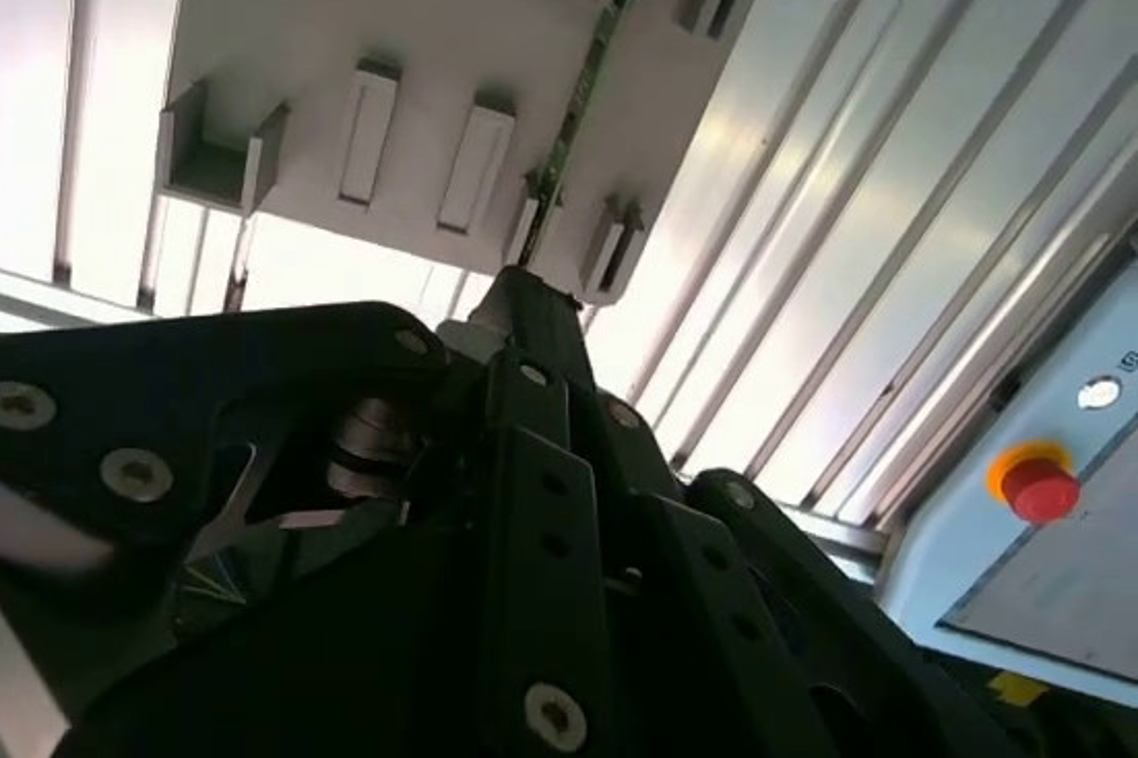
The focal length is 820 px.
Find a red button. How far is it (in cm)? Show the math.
Location: (1039, 490)
Opposite edges: (1015, 465), (1066, 516)
Span in the image = sqrt((1066 - 1015)^2 + (516 - 465)^2) = 72 px
Physical span ≈ 3.1 cm
Depth = focal length * physical span / span in the image = 820 * 3.1 / 72 = 35.3 cm
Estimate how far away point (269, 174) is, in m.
0.328
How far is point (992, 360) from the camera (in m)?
0.388
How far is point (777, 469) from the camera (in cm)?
43.1
